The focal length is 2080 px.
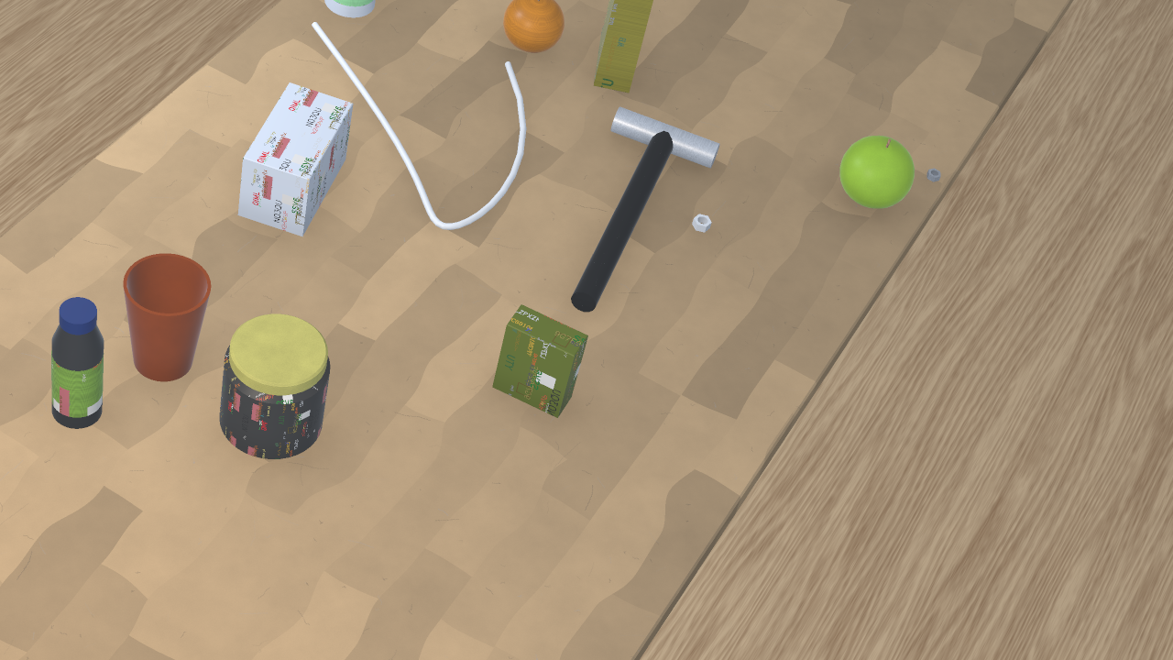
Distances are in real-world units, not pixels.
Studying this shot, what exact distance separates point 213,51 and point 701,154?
115.3 cm

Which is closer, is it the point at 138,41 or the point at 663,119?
the point at 663,119

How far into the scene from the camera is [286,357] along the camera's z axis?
1735mm

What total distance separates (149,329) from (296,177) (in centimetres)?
23.4

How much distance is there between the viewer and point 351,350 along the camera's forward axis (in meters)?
1.89

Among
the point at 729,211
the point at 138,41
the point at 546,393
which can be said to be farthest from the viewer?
the point at 138,41

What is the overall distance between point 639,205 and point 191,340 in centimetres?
49.0

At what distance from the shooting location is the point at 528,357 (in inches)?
72.48

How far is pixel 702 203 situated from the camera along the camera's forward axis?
210.6cm

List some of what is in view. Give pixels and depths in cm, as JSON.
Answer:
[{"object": "box", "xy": [294, 159], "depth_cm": 193.1}, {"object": "jar", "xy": [274, 387], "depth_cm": 171.5}]

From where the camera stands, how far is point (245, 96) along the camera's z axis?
2.09 meters

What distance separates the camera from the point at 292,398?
1729mm

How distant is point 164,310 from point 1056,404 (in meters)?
1.46

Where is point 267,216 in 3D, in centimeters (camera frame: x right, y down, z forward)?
(-30.1, -10.7, 196.5)

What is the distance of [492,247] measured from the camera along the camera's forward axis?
200.9cm

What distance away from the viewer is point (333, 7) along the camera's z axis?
2.20 meters

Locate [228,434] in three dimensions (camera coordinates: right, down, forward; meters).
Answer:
(-0.305, 0.089, 1.778)

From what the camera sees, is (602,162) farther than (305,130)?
Yes
